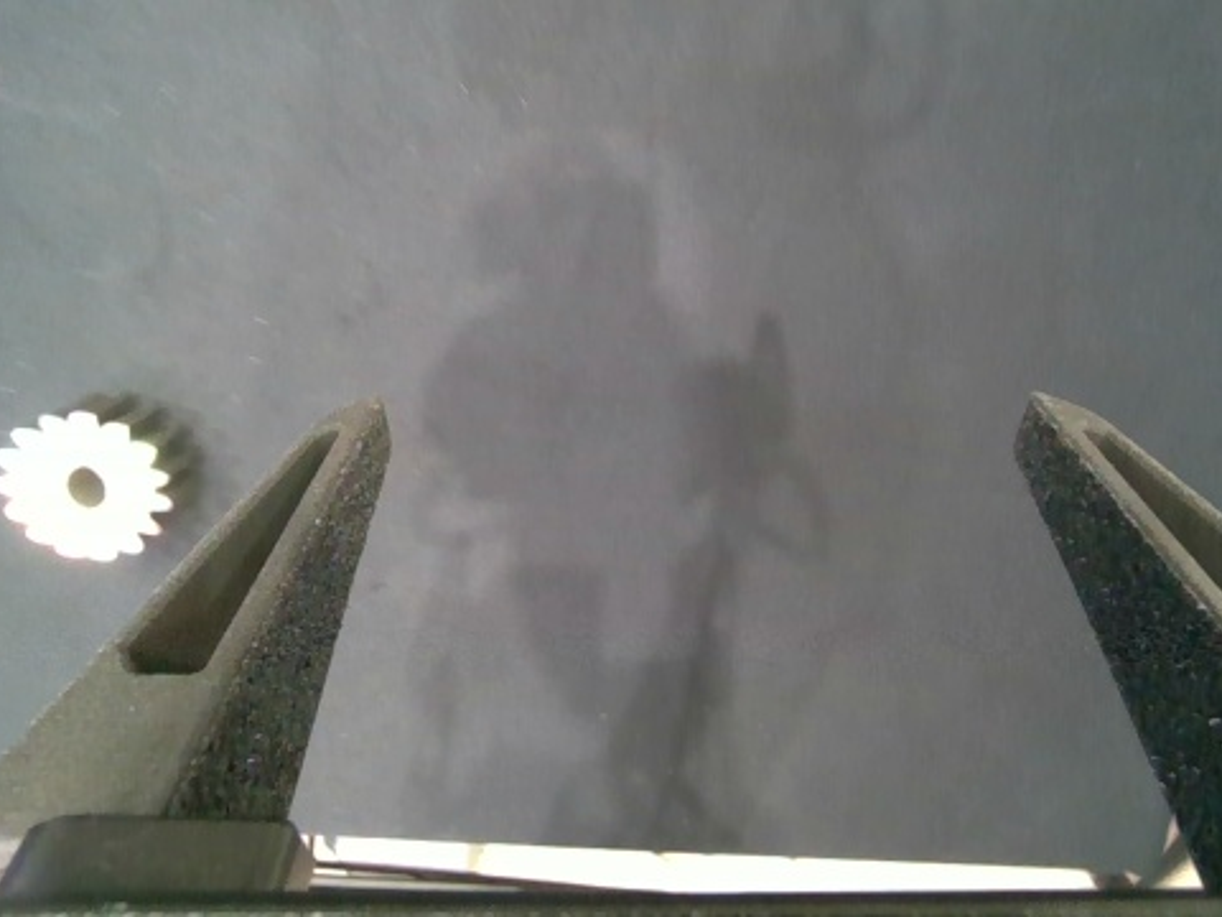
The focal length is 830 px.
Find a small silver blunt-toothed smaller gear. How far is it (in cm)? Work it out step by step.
Pixel: (92, 467)
Edge pixels: (69, 410), (127, 555)
Size in pixels = √((127 - 69)² + (555 - 410)²) = 156 px
Actual size ≈ 5.2 cm
Depth = focal length · actual size / size in pixels = 830 · 5.2 / 156 = 27.7 cm
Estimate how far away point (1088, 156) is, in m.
0.292
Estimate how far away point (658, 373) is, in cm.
30.4
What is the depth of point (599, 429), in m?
0.309
